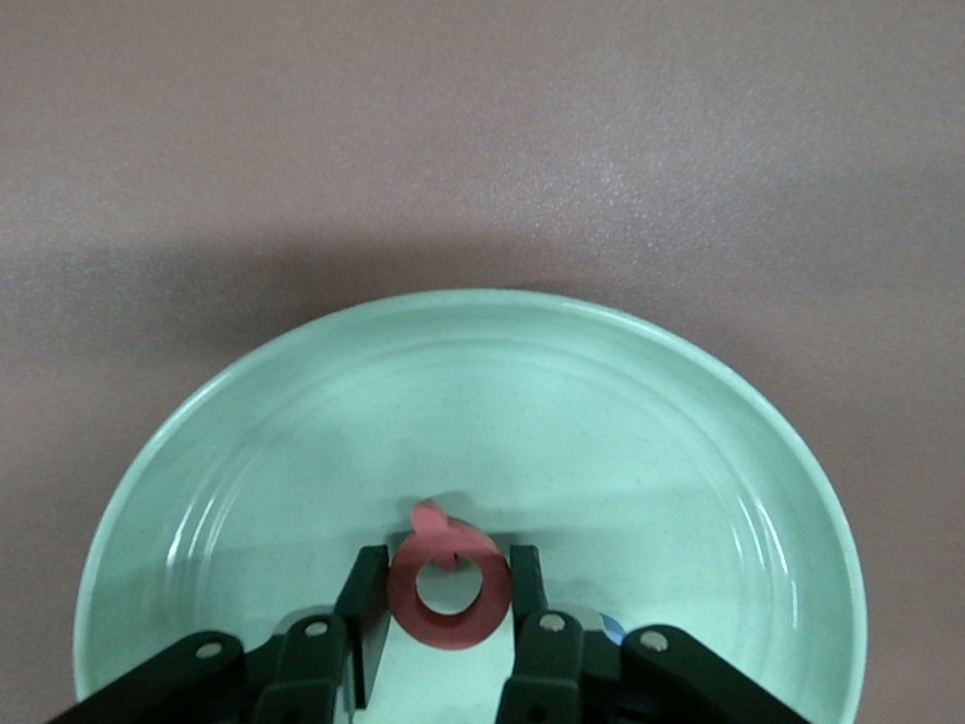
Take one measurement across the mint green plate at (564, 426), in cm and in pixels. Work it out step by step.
Physical span: about 17.5 cm
Edge pixels: (120, 487), (841, 512)
Apparent span = sqrt((841 - 120)^2 + (512 - 487)^2) = 721 px
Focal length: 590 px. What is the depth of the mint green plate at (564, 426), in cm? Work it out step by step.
Distance = focal length * physical span / apparent span = 590 * 17.5 / 721 = 14.3 cm
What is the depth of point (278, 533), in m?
0.159
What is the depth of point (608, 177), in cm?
14.9
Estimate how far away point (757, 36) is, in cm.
14.4
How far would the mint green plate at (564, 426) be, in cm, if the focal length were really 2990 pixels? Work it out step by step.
Distance = focal length * physical span / apparent span = 2990 * 17.5 / 721 = 72.6 cm
